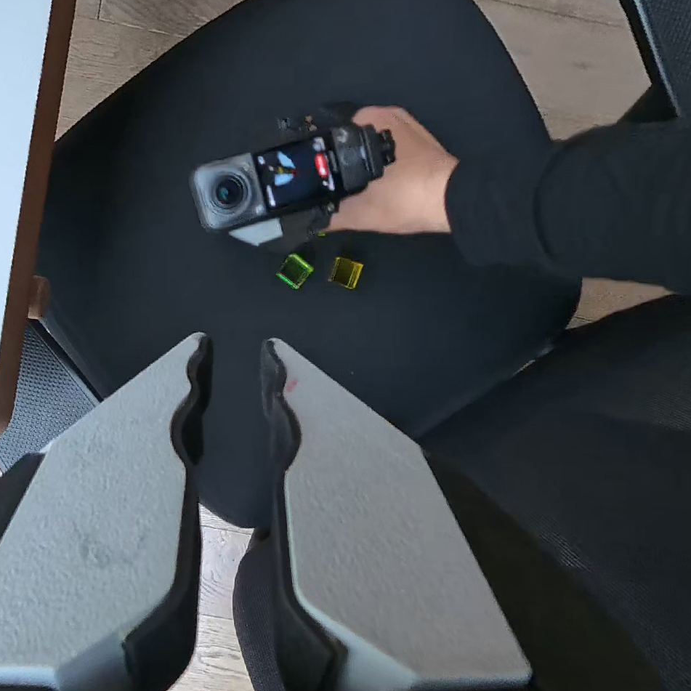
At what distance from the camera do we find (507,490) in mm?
431

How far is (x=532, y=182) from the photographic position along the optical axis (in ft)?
1.312

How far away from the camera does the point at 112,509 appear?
7.8 cm

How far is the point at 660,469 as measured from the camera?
0.396 meters

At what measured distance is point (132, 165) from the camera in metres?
0.554

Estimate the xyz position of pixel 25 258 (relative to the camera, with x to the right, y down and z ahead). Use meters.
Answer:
(-0.159, -0.042, 0.266)

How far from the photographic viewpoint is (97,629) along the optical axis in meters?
0.061

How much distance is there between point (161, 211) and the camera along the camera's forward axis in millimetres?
559

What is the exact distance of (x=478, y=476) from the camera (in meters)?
0.463

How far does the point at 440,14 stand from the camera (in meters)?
0.611
